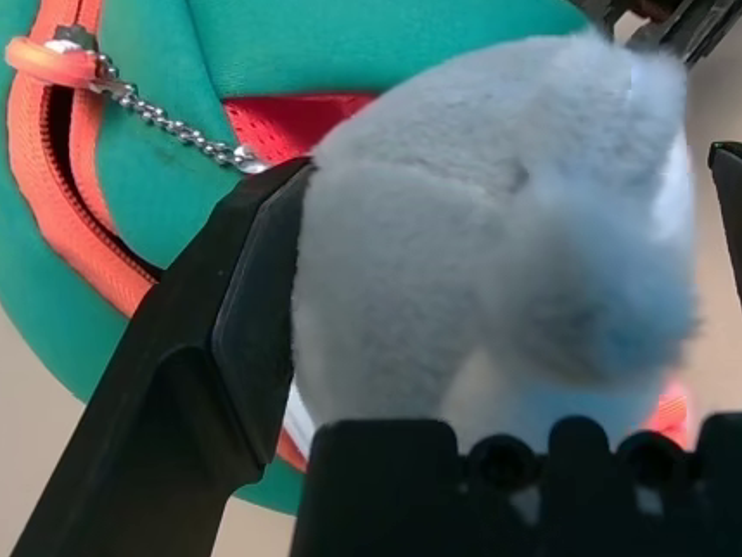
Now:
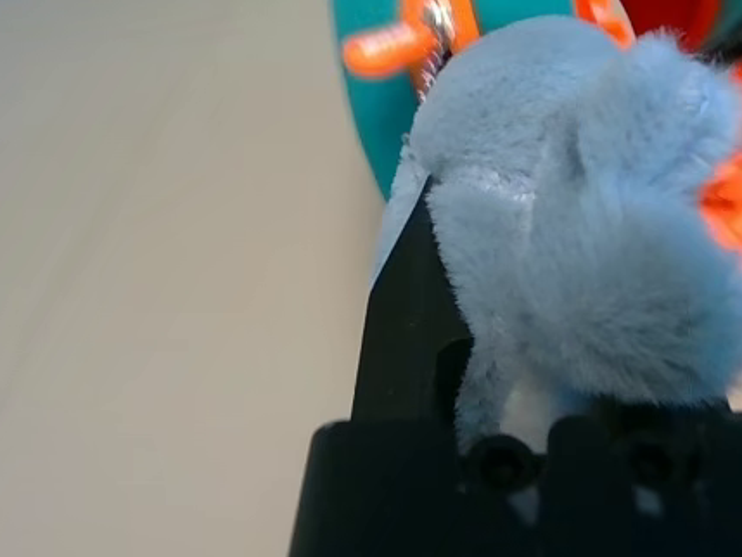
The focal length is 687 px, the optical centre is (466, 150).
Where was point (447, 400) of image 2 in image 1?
on the gripper
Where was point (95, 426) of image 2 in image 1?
out of view
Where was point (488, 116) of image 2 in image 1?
moved
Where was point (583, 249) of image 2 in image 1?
moved
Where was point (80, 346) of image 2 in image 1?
out of view
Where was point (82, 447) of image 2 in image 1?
out of view
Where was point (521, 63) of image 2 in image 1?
moved
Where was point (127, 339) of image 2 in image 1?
out of view
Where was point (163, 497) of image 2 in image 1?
out of view
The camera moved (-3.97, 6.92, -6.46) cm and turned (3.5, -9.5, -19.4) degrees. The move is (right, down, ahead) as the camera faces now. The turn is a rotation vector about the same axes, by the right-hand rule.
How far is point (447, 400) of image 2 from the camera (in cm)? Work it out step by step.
Match in image 1: it moves with the camera, so can't triangulate
Depth by eye ~ 8.2 cm
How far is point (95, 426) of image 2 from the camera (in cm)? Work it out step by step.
Match in image 1: out of view, so can't triangulate
Depth by eye ~ 37.9 cm
